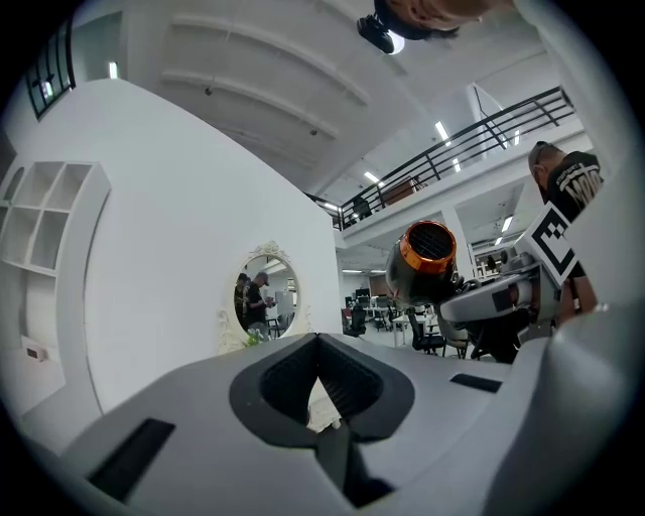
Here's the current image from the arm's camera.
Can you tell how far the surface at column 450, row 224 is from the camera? 1.93 m
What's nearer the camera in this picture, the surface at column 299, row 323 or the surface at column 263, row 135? the surface at column 299, row 323
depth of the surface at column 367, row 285 6.18 m
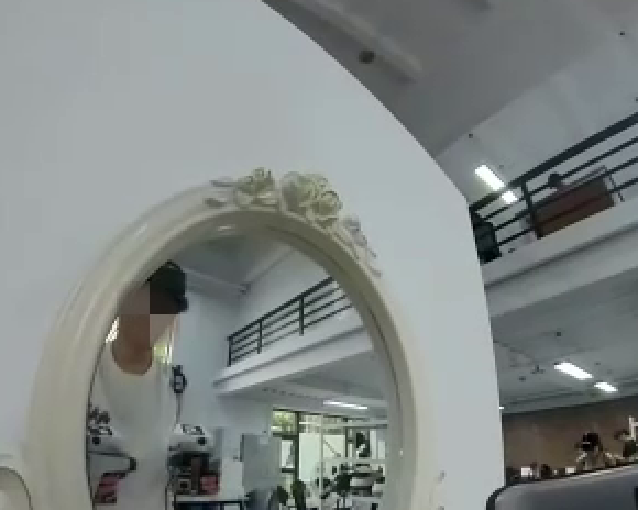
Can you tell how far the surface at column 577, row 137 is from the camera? 4.38 m
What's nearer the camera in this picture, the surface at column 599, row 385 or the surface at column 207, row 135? the surface at column 207, row 135
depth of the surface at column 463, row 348 0.71 m
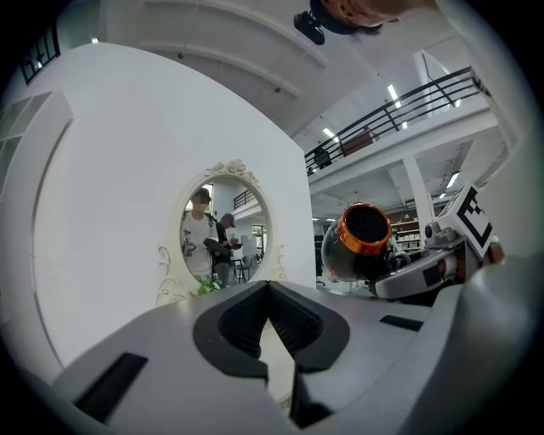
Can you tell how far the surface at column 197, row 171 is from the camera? 0.53 m
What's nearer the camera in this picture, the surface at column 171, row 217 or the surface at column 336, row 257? the surface at column 336, row 257
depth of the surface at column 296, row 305 0.07 m
